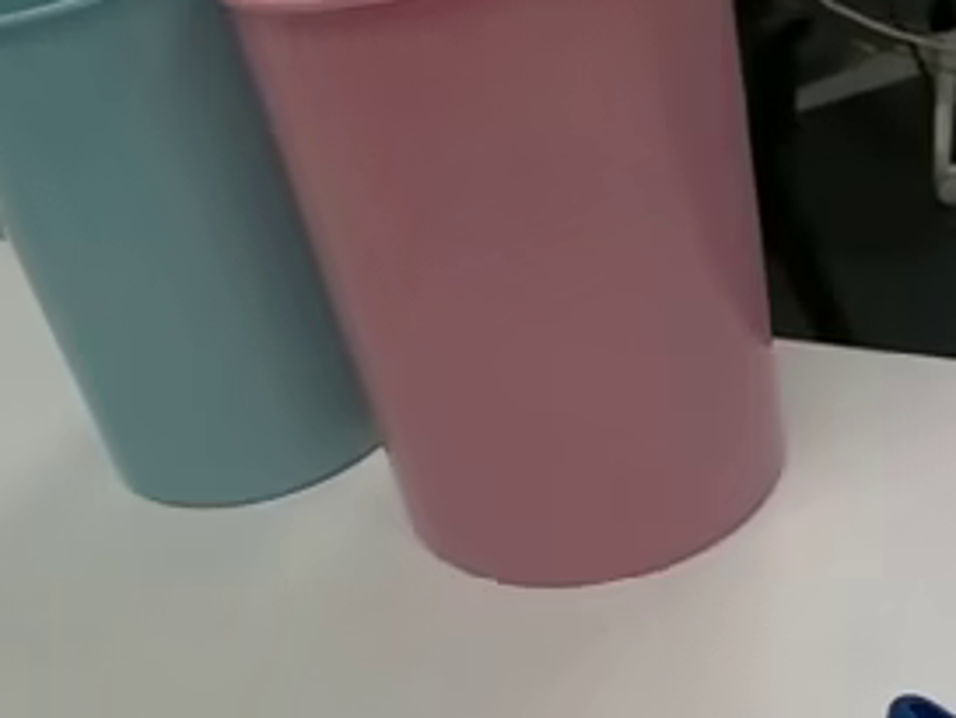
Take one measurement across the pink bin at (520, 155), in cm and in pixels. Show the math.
Physical size ≈ 14.1 cm
Edges: (319, 255), (749, 173)
Size in the image = sqrt((749 - 319)^2 + (255 - 173)^2) = 438 px
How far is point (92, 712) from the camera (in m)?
0.492
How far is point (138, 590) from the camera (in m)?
0.546
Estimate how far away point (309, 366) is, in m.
0.554
